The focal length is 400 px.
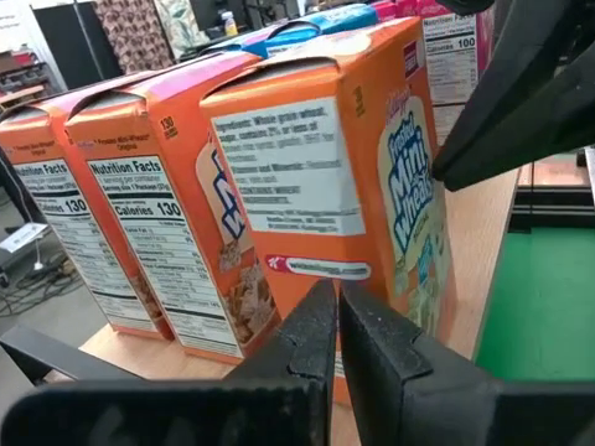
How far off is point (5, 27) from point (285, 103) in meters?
5.702

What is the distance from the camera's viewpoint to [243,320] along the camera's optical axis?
16.8 centimetres

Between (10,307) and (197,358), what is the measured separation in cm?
264.6

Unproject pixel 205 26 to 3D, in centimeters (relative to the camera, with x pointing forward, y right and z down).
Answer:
(371.3, -85.2, -181.4)

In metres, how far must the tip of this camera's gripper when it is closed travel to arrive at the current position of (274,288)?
0.024

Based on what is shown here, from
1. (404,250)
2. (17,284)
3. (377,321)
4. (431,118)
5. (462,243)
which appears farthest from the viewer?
(17,284)

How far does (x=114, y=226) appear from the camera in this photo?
17.2 cm

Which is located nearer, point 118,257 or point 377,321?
point 377,321

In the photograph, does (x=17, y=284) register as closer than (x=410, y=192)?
No

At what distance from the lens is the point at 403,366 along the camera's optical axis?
0.062m

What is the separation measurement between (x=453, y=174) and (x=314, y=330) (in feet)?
0.286

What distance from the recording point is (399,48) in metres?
0.110

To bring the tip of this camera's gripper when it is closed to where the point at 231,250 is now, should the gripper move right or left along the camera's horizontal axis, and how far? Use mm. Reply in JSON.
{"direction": "left", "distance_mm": 37}

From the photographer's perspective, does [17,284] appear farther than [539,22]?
Yes

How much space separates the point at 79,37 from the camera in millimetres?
4504

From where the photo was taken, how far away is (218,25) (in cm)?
375.9

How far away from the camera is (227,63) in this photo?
15.9cm

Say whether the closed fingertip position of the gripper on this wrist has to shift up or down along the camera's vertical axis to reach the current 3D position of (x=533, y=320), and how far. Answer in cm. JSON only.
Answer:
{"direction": "down", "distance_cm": 6.5}

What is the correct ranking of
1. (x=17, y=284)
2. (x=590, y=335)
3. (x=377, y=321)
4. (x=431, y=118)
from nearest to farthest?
(x=377, y=321)
(x=431, y=118)
(x=590, y=335)
(x=17, y=284)

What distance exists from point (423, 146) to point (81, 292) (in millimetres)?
2458

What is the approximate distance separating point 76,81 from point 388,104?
532.4 centimetres

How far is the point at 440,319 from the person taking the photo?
0.156 metres

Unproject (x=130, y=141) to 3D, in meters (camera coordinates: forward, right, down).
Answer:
(0.131, -0.054, -0.026)

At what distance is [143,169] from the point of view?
0.445 ft

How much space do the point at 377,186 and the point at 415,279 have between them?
0.140 feet

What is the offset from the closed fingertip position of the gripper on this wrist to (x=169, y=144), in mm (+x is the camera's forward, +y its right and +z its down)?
(21, -52, -46)

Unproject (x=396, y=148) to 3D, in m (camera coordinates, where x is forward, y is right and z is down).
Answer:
(0.110, 0.027, -0.020)
